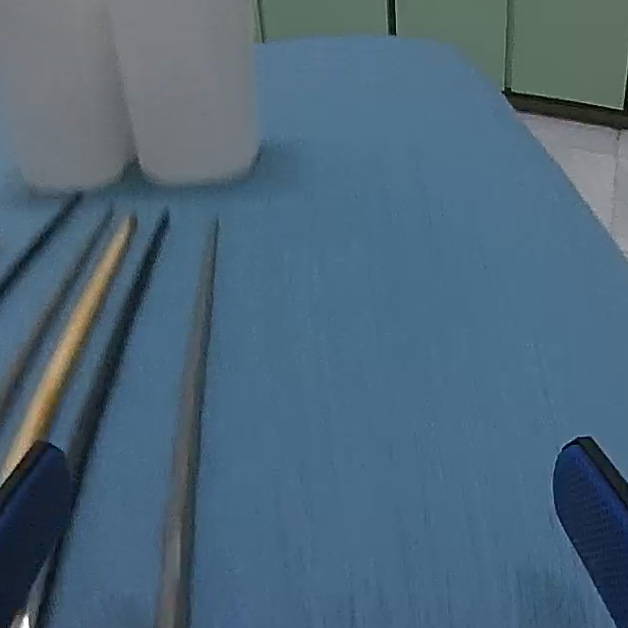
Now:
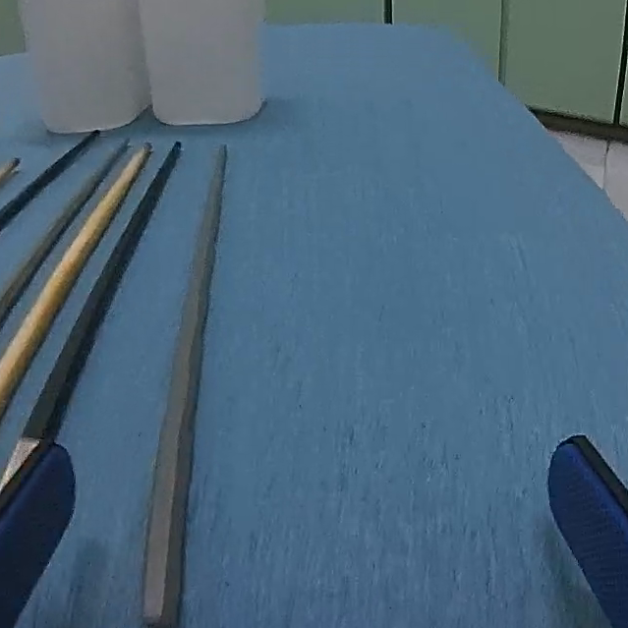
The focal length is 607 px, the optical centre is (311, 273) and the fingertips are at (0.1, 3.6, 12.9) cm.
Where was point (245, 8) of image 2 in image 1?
[233, 51]
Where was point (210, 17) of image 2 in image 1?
[198, 66]
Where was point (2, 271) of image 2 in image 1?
out of view
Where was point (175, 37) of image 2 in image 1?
[160, 90]
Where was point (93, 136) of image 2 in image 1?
[77, 199]
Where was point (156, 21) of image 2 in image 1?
[137, 74]
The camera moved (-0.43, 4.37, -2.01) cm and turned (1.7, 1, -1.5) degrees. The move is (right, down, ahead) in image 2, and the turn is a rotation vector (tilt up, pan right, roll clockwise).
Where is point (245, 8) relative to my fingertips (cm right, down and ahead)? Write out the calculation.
Same point in image 1: (233, 51)
Lens distortion: too large to triangulate
Depth ≈ 31.1 cm
Right of the camera ≈ -3.7 cm
Down from the camera ≈ -14.6 cm
Offset = (right, down, depth) − fingertips = (-3.7, -14.6, 31.1) − (0.1, 3.6, 12.9) = (-3.8, -18.2, 18.2) cm
Would closing now pinch that exact spot? no
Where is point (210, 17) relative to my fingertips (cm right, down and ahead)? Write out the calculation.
Same point in image 1: (198, 66)
Lens distortion: too large to triangulate
Depth ≈ 30.4 cm
Right of the camera ≈ -5.4 cm
Down from the camera ≈ -13.9 cm
Offset = (right, down, depth) − fingertips = (-5.4, -13.9, 30.4) − (0.1, 3.6, 12.9) = (-5.5, -17.5, 17.5) cm
Would closing now pinch that exact spot? no
